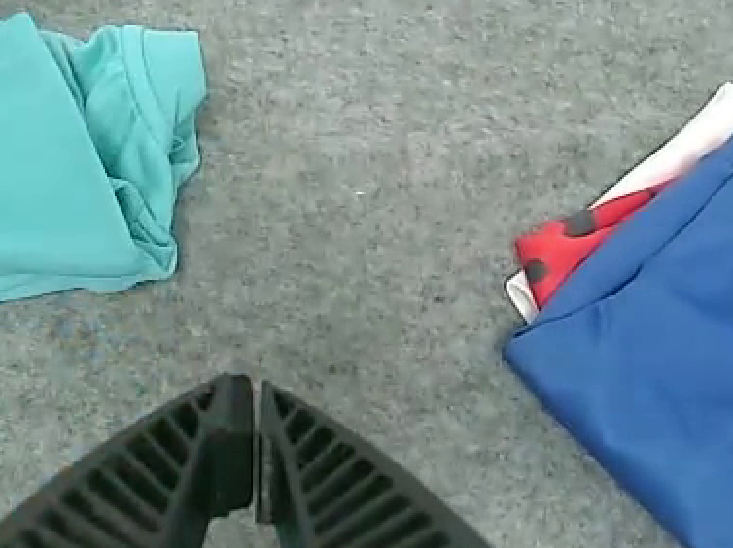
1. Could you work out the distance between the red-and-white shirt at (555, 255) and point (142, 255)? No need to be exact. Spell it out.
one hundred fifty millimetres
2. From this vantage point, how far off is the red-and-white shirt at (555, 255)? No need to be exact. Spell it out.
three hundred thirty-one millimetres
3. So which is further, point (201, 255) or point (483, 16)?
point (483, 16)
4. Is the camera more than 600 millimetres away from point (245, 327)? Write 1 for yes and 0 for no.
0
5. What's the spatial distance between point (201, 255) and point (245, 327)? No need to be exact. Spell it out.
thirty-one millimetres
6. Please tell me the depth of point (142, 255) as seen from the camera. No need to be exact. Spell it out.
two hundred ninety-three millimetres
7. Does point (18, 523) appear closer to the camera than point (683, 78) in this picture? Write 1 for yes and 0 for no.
1
